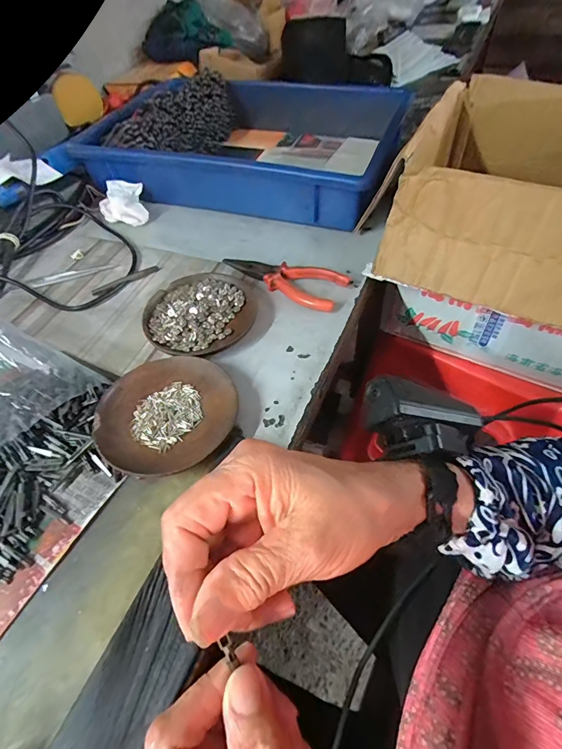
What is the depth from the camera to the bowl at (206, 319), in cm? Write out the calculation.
Edges: (142, 314), (256, 314)
Physical span across the view ~ 11.8 cm
Span in pixels = 256 - 142 = 114 px
Focal length ~ 380 px
Distance = focal length * physical span / span in pixels = 380 * 11.8 / 114 = 39.3 cm
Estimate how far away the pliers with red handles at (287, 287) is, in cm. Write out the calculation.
Edges: (222, 261), (352, 283)
Physical span across the view ~ 14.9 cm
Span in pixels = sqrt((352 - 222)**2 + (283 - 261)**2) = 132 px
Distance = focal length * physical span / span in pixels = 380 * 14.9 / 132 = 42.9 cm
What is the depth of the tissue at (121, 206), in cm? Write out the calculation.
Edges: (99, 210), (147, 211)
Physical span across the view ~ 6.5 cm
Span in pixels = sqrt((147 - 99)**2 + (211 - 210)**2) = 48 px
Distance = focal length * physical span / span in pixels = 380 * 6.5 / 48 = 51.5 cm
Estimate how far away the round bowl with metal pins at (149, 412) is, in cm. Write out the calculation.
Edges: (94, 416), (237, 416)
Physical span across the view ~ 12.1 cm
Span in pixels = 237 - 94 = 143 px
Distance = focal length * physical span / span in pixels = 380 * 12.1 / 143 = 32.2 cm
